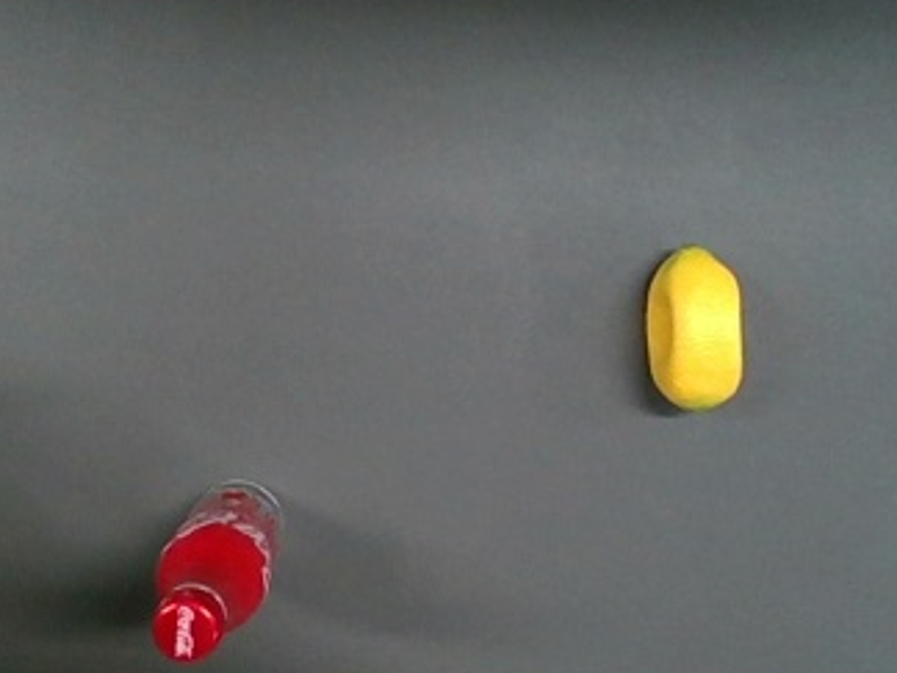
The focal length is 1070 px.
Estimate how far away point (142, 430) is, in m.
0.609
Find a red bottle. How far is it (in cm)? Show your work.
Location: (211, 580)
Opposite edges: (158, 562), (269, 582)
Apparent size = sqrt((269 - 158)**2 + (582 - 562)**2) = 113 px
Actual size ~ 5.2 cm
Distance = focal length * actual size / apparent size = 1070 * 5.2 / 113 = 49.2 cm
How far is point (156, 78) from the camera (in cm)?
58.8
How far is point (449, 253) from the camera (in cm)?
59.8
